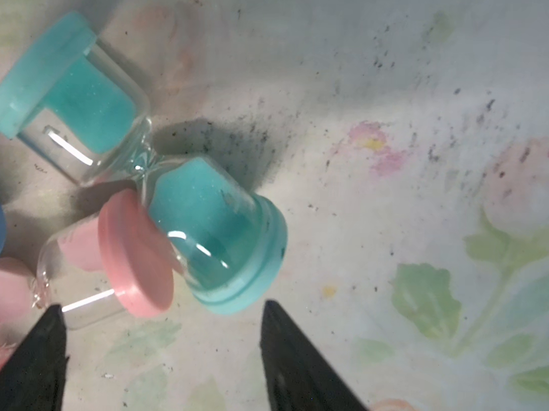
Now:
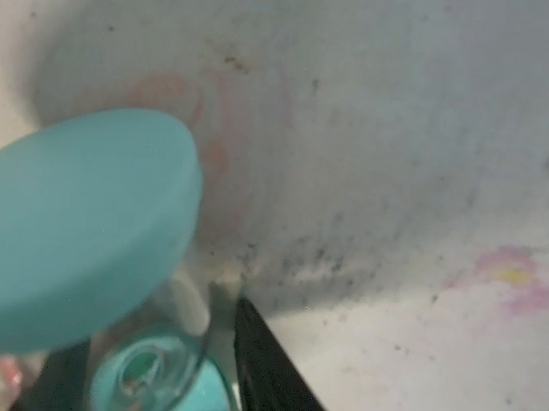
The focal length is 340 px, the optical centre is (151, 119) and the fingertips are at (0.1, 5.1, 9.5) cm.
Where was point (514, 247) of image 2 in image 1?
[369, 122]
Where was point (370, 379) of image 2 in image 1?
[296, 234]
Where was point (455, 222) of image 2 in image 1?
[331, 104]
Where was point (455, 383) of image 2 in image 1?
[353, 237]
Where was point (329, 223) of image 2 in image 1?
[256, 105]
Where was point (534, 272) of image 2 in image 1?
[385, 141]
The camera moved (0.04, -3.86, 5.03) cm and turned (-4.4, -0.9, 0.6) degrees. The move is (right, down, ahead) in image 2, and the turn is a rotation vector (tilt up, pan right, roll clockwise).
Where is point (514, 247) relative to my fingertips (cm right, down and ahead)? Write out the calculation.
Match in image 1: (369, 122)
Lens distortion: small
Without the rotation = (369, 122) rotated by (4.4, 0.9, -0.6) degrees = (377, 93)
Disparity in y = 93 - 247 = -154 px
Pixels from centre = 93 - 119 = -26 px
Depth = (focal length × move down - pixels from centre × move ahead) / disparity = (340 × (-3.86) - (-26) × 5.03) / (-154) = (-1312.4 - (-130.78)) / (-154) = -1181.62 / (-154) = 7.7 cm
Right of the camera ≈ 8.2 cm
Down from the camera ≈ 2.7 cm
From the fingertips = (right, down, depth) - fingertips = (8.2, 2.7, 7.7) - (0.1, 5.1, 9.5) = (8.1, -2.4, -1.8) cm
Between the fingers? no
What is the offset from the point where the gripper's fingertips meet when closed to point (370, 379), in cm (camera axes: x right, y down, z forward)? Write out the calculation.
Match in image 1: (296, 234)
Lens distortion: small
Without the rotation = (296, 234) rotated by (4.4, 0.9, -0.6) degrees = (300, 205)
Disparity in y = 205 - 379 = -174 px
Pixels from centre = 205 - 119 = 86 px
Depth = (focal length × move down - pixels from centre × move ahead) / disparity = (340 × (-3.86) - 86 × 5.03) / (-174) = (-1312.4 - 432.58) / (-174) = -1744.98 / (-174) = 10.0 cm
Right of the camera ≈ 6.4 cm
Down from the camera ≈ 7.1 cm
From the fingertips = (right, down, depth) - fingertips = (6.4, 7.1, 10.0) - (0.1, 5.1, 9.5) = (6.3, 2.0, 0.5) cm
Between the fingers? no
